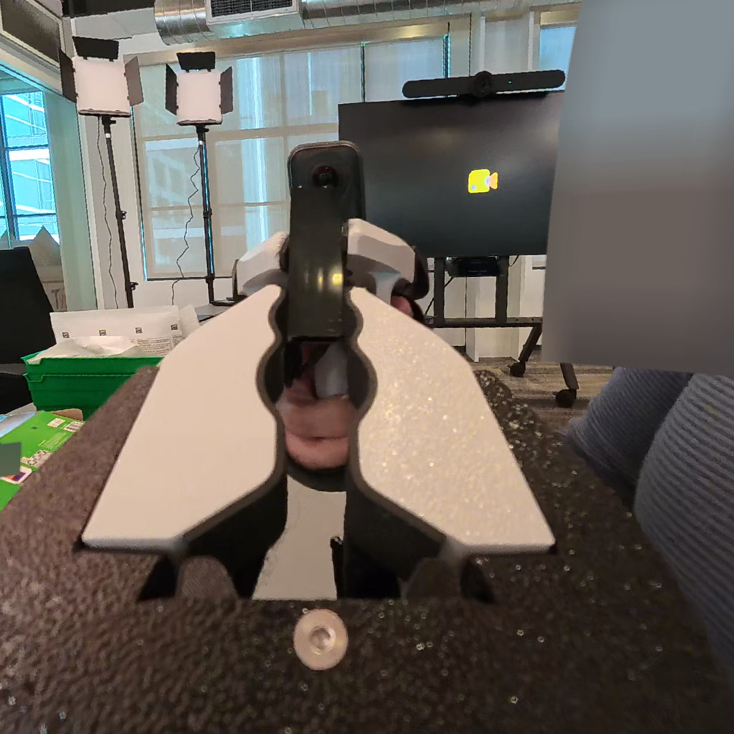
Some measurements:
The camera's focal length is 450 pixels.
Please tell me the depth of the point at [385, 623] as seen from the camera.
54 millimetres.
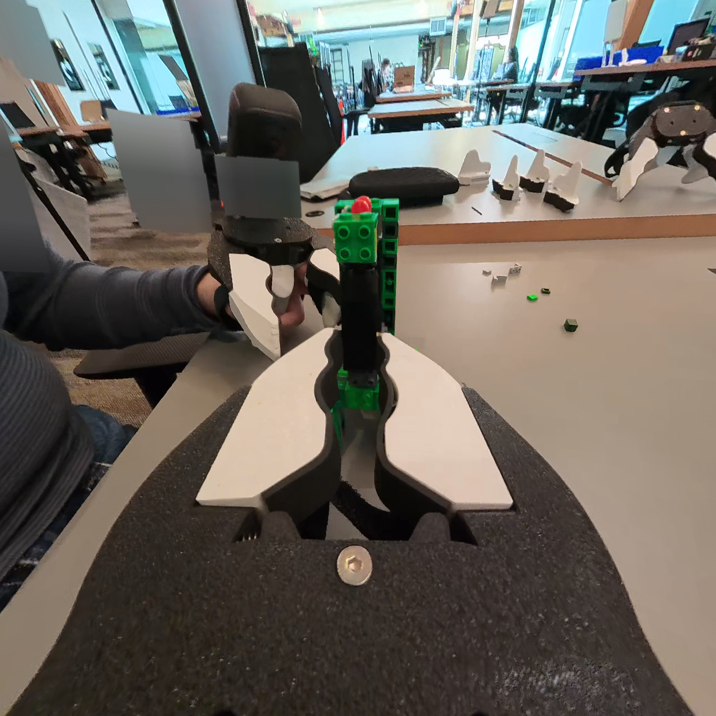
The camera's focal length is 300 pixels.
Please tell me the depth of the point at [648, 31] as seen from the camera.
3867 millimetres.
